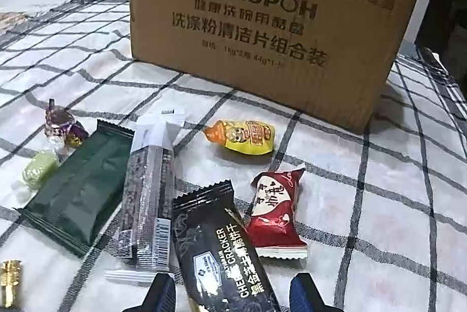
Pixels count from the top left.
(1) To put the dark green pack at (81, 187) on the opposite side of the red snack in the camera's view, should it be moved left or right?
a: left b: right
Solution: b
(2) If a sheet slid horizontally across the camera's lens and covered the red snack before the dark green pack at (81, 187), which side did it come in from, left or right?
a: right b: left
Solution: a
